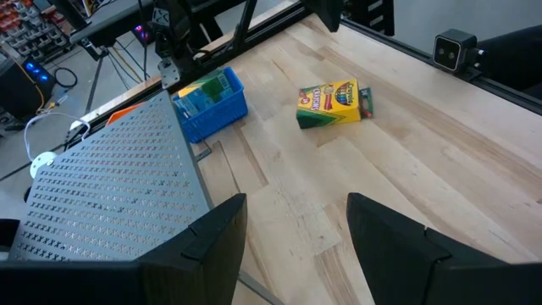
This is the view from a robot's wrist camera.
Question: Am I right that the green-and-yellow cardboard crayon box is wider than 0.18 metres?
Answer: no

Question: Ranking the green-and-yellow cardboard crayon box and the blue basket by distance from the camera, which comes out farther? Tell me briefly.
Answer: The blue basket lies farther out.

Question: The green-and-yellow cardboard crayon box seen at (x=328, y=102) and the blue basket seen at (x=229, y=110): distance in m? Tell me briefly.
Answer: The distance is about 0.184 metres.

